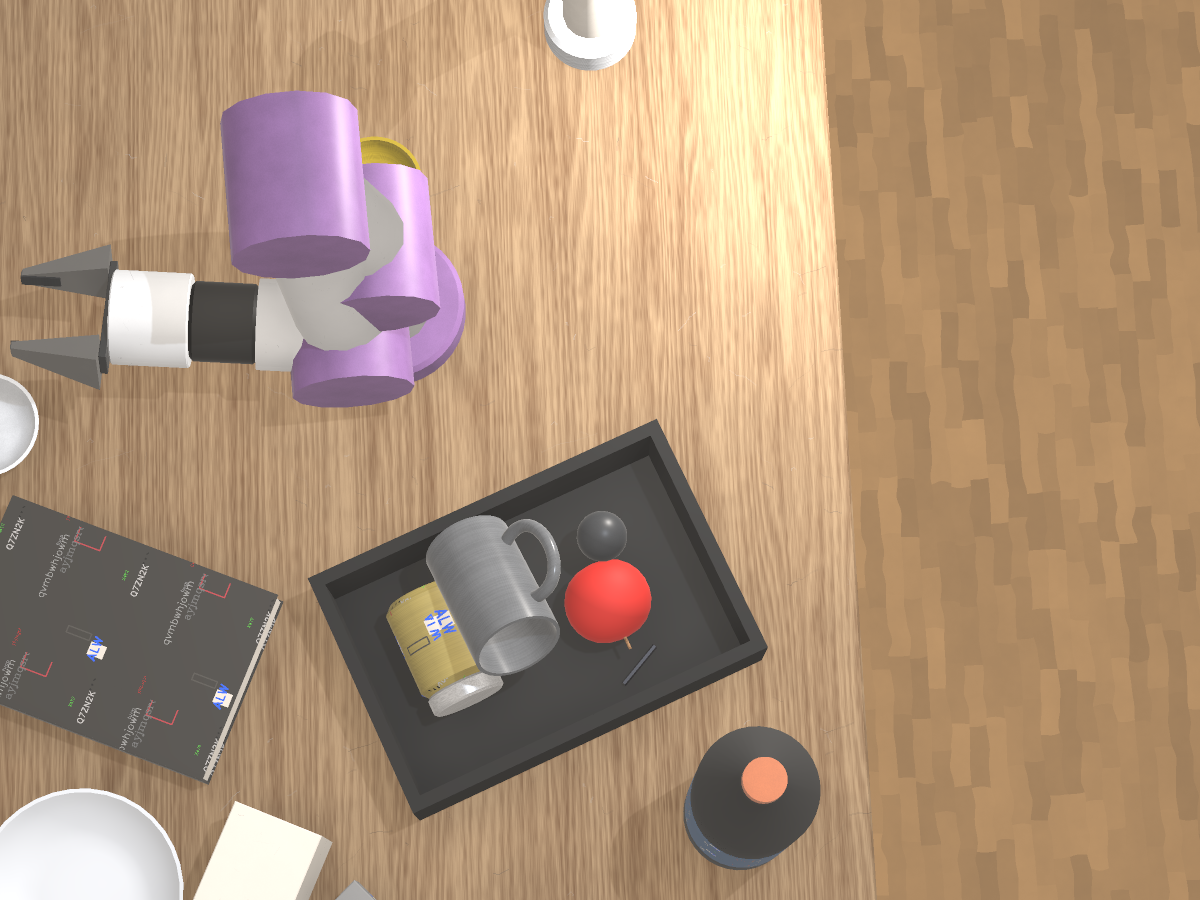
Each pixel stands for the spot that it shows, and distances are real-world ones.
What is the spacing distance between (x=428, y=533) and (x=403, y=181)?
0.913 ft

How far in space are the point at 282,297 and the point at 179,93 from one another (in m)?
0.27

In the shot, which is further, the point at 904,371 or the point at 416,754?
the point at 904,371

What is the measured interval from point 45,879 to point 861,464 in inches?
46.80

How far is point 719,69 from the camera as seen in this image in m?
2.06

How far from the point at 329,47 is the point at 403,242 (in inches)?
13.21

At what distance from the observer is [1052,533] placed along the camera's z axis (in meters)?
2.77

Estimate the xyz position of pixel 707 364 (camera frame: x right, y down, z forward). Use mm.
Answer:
(89, -70, 2008)

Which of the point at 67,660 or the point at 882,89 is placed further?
the point at 882,89

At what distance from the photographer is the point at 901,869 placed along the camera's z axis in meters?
2.69

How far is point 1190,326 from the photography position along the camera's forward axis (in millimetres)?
2827

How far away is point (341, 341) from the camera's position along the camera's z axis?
185.2 centimetres

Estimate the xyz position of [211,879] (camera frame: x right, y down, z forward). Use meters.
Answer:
(-0.293, 0.324, 1.840)

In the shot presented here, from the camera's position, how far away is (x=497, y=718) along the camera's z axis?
194.1cm

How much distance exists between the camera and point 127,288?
187.6 cm

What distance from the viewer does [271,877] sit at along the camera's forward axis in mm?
1840

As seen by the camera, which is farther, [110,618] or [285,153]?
[110,618]
